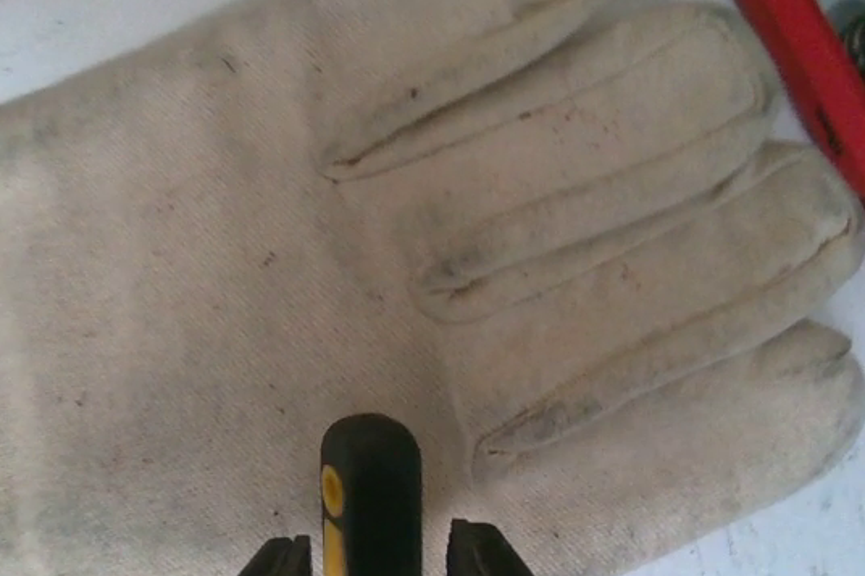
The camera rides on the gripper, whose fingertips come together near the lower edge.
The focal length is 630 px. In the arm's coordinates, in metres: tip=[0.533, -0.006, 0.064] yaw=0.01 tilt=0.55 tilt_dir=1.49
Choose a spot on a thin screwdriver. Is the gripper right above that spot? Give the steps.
Thin screwdriver: pixel (370, 454)
Going straight down, the gripper lands at: (367, 548)
Offset right in the image ≈ 0.000 m
Offset up in the image ≈ 0.015 m
Image right, in the arm's axes = (cos(yaw), sin(yaw)) = (cos(0.01), sin(0.01)) = (1.000, 0.010)
Image up, in the arm's axes = (-sin(yaw), cos(yaw)) = (-0.010, 1.000)
Move = offset right · image right + offset up · image up = 0.000 · (1.000, 0.010) + 0.015 · (-0.010, 1.000) = (0.000, 0.015) m
New position = tip + move = (0.533, -0.006) + (0.000, 0.015) = (0.533, 0.009) m
Length of the move = √(0.000² + 0.015²) = 0.015 m
Lined up (within 0.02 m)? 0.015 < 0.02, so yes
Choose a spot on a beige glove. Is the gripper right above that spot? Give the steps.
Beige glove: pixel (338, 200)
Going straight down, the gripper lands at: (367, 548)
Offset right in the image ≈ -0.005 m
Offset up in the image ≈ 0.062 m
Image right, in the arm's axes = (cos(yaw), sin(yaw)) = (cos(0.01), sin(0.01)) = (1.000, 0.010)
Image up, in the arm's axes = (-sin(yaw), cos(yaw)) = (-0.010, 1.000)
Move = offset right · image right + offset up · image up = -0.005 · (1.000, 0.010) + 0.062 · (-0.010, 1.000) = (-0.006, 0.062) m
New position = tip + move = (0.533, -0.006) + (-0.006, 0.062) = (0.527, 0.056) m
Length of the move = √((-0.006)² + 0.062²) = 0.062 m
Lined up (within 0.02 m)? 0.062 ≥ 0.02, so no
